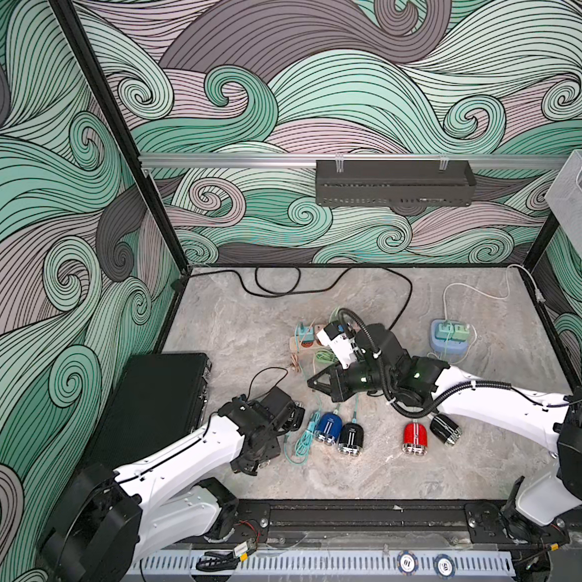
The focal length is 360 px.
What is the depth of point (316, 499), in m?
0.787
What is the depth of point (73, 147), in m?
0.773
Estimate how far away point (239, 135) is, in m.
0.937
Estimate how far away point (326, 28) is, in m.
0.760
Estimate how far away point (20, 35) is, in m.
0.644
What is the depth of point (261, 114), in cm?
89.6
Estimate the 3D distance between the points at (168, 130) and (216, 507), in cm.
87.5
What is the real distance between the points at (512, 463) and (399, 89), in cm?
90.7
